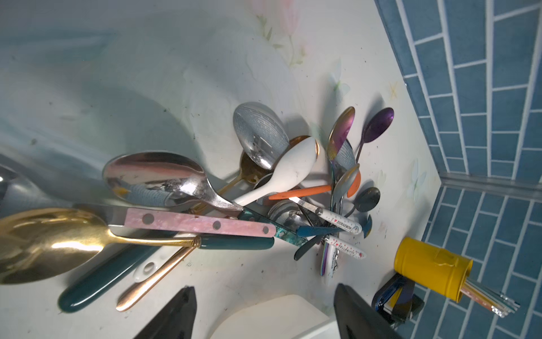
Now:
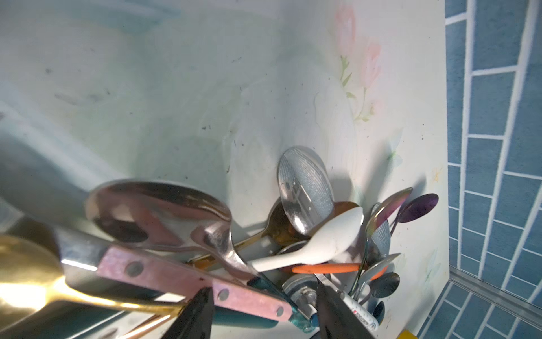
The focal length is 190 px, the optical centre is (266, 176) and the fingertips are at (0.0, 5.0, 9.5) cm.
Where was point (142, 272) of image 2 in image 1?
[155, 220]
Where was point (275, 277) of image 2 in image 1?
[262, 211]
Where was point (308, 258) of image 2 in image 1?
[277, 187]
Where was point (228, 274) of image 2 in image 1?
[220, 213]
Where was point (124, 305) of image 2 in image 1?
[155, 242]
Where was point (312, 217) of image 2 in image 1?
[274, 157]
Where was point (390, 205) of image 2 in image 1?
[339, 127]
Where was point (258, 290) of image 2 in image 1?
[245, 219]
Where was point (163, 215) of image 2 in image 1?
[155, 174]
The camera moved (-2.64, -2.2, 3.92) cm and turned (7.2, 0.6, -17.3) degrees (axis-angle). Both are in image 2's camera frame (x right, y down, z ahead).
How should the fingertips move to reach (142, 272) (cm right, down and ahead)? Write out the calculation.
Same point in image 1: (155, 220)
Lens distortion: small
With the camera's turn undone = (155, 220) rotated by (-7.2, -0.6, 17.3) degrees = (137, 209)
Disparity in y = 209 − 272 = -63 px
Pixels from centre = 209 − 176 = 33 px
Depth = (focal length × move down − pixels from centre × move ahead) ÷ disparity = (190 × (-2.2) − 33 × 3.92) ÷ (-63) = (-418 − 129.36) ÷ (-63) = -547.36 ÷ (-63) = 8.7 cm
Right of the camera ≈ -5.7 cm
Down from the camera ≈ 4.1 cm
From the fingertips = (right, down, depth) − fingertips = (-5.7, 4.1, 8.7) − (0.0, 5.0, 9.5) = (-5.7, -0.9, -0.8) cm
Between the fingers? no
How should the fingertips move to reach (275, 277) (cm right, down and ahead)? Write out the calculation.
Same point in image 1: (262, 211)
Lens distortion: small, but non-square pixels can throw off triangulation
Depth by eye ≈ 14.0 cm
Right of the camera ≈ 0.7 cm
Down from the camera ≈ 6.9 cm
From the fingertips = (right, down, depth) − fingertips = (0.7, 6.9, 14.0) − (0.0, 5.0, 9.5) = (0.7, 1.9, 4.5) cm
Between the fingers? no
